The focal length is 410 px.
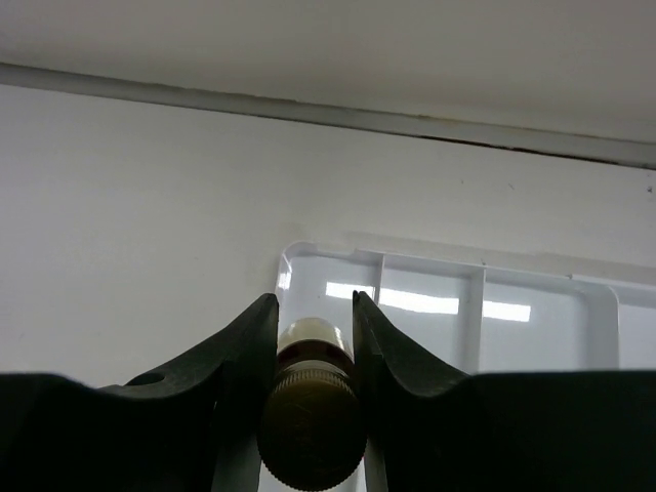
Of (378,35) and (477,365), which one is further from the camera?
(477,365)

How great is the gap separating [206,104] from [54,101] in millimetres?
147

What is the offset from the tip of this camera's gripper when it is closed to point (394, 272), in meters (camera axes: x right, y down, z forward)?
(0.060, 0.000, 0.196)

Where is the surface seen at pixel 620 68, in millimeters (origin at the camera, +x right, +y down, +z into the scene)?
(220, -137, 304)

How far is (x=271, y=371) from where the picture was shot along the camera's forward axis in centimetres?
12.3

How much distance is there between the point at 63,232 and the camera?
35.8 centimetres

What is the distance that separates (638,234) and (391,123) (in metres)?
0.24

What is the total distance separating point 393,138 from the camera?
382 mm

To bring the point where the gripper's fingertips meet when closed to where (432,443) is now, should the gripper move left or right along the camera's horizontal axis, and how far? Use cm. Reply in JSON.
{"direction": "right", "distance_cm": 1.7}

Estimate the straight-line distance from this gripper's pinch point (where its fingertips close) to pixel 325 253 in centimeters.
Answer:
19.7

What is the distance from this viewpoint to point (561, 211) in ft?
1.19

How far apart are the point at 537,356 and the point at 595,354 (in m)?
0.05

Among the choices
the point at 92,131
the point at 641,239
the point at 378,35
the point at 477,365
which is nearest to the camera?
the point at 378,35

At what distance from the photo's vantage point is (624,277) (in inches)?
13.70

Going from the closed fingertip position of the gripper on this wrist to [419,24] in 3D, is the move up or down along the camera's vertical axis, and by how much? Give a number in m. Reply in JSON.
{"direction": "up", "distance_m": 0.182}

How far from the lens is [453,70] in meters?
0.33

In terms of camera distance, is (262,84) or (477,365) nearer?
(477,365)

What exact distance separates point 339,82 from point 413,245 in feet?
0.53

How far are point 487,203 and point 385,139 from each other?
0.361ft

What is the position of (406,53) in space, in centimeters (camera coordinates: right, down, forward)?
(6.1, -15.6, 32.1)

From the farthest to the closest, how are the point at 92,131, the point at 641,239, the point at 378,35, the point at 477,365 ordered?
the point at 92,131 > the point at 641,239 > the point at 477,365 > the point at 378,35

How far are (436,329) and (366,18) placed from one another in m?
0.25

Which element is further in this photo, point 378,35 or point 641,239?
point 641,239

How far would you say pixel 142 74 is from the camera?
0.39 m

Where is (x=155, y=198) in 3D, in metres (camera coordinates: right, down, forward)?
(-0.159, -0.046, 0.366)

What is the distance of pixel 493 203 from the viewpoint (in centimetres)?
36.6

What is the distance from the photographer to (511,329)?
1.098 ft
